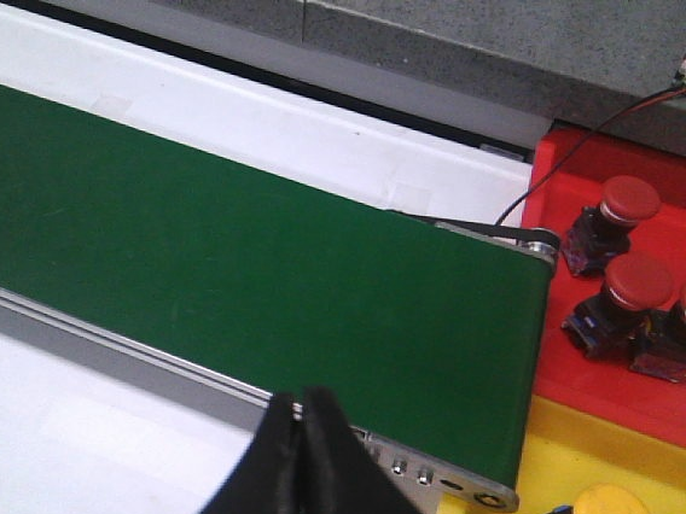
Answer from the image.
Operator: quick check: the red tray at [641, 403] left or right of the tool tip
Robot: right
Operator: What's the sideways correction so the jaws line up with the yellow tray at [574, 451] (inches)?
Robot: 6.6 right
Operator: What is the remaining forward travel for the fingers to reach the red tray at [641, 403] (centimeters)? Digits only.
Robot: 24.4
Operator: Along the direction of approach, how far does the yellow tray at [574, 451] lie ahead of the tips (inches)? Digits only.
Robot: 8.4
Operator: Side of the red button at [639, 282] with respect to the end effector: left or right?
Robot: right
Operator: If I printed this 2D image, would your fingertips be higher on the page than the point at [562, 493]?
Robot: yes
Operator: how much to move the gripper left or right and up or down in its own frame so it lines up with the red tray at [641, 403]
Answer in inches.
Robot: 8.8 right, 5.8 down
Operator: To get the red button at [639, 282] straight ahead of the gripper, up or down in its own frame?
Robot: down
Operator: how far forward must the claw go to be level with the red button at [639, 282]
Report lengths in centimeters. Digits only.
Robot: 23.7
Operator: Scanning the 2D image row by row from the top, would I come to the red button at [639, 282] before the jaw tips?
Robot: yes
